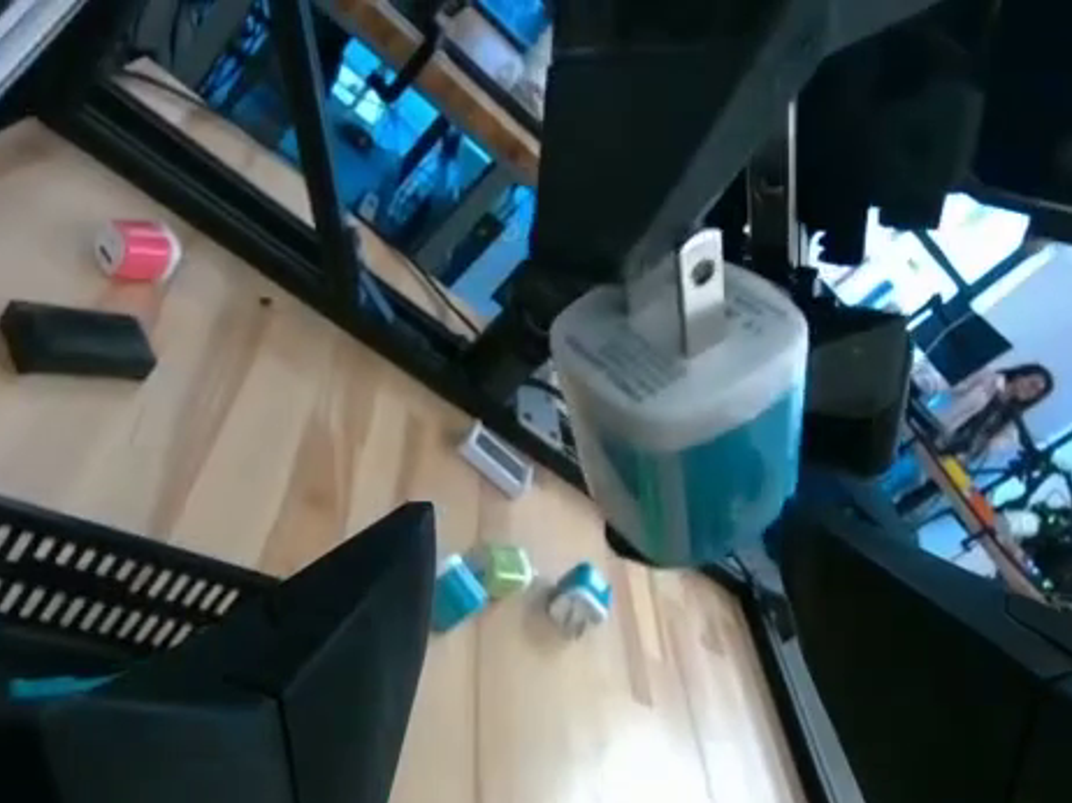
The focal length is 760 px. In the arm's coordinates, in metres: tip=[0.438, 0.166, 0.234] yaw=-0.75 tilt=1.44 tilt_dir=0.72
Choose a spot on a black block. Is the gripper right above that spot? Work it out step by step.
Black block: at (77, 339)
Where the gripper would land: (627, 540)
Error right in the picture ~ -0.134 m
Error up in the picture ~ 0.246 m
Picture right, in the arm's axes = (cos(yaw), sin(yaw)) = (cos(-0.75), sin(-0.75)) = (0.732, -0.682)
Picture up, in the arm's axes = (-sin(yaw), cos(yaw)) = (0.682, 0.732)
Move = error right * picture right + error up * picture up = -0.134 * (0.732, -0.682) + 0.246 * (0.682, 0.732) = (0.070, 0.271) m
Goal = tip + move = (0.438, 0.166) + (0.070, 0.271) = (0.508, 0.437) m
Distance to move = sqrt(0.070**2 + 0.271**2) = 0.280 m
Lined up (within 0.02 m)? 0.280 >= 0.02, so no
